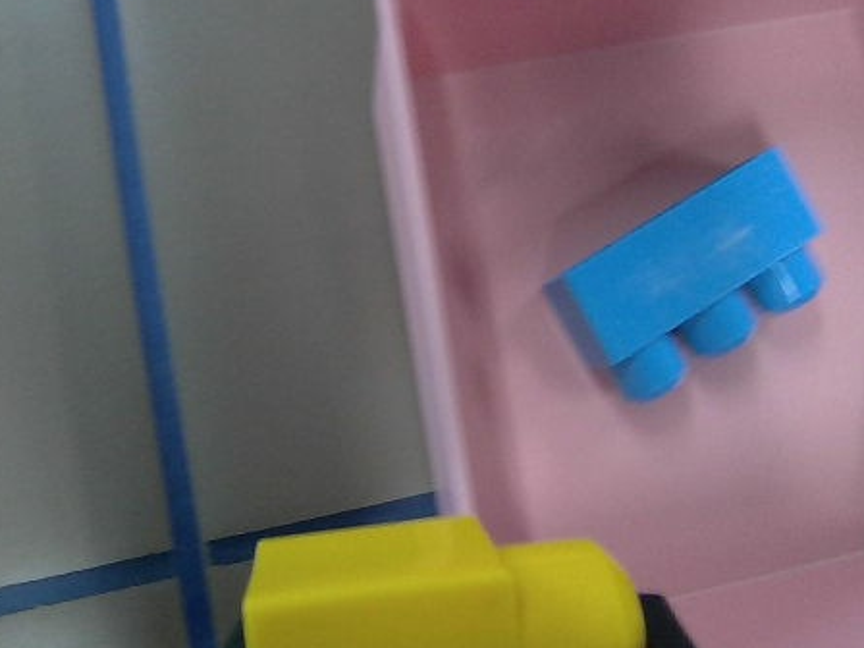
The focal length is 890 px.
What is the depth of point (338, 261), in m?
0.357
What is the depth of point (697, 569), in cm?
34.1
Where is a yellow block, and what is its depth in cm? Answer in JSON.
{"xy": [411, 647], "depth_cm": 12.4}
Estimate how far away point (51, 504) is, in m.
0.332
